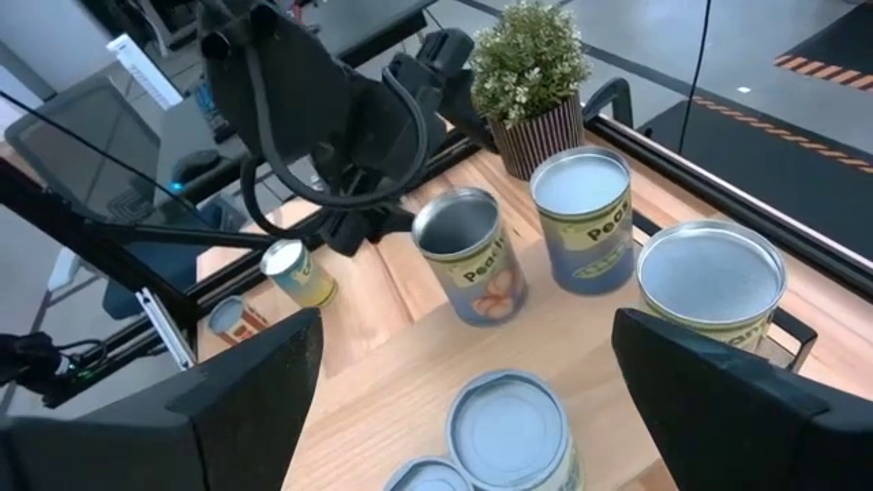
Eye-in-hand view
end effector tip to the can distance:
21.6 cm
